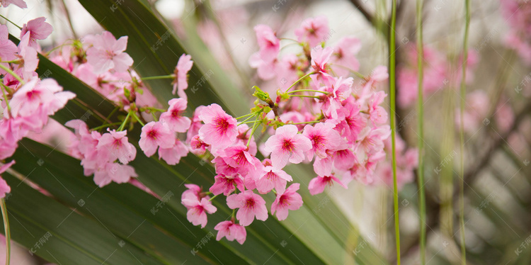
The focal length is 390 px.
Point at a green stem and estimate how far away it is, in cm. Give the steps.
Pixel: (308, 91)
Edge pixels: (287, 92), (328, 92)
Apparent size = 328 - 287 = 41 px
True size ≈ 2.8 cm
Distance from the camera = focal length * true size / apparent size = 390 * 2.8 / 41 = 26.6 cm
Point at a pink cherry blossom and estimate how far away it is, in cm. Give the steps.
Pixel: (39, 98)
Edge pixels: (9, 104), (73, 93)
Apparent size = sqrt((73 - 9)^2 + (104 - 93)^2) = 65 px
True size ≈ 3.5 cm
Distance from the camera = focal length * true size / apparent size = 390 * 3.5 / 65 = 21.0 cm
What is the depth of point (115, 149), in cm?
28.3
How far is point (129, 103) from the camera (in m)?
0.311
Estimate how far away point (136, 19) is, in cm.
31.4
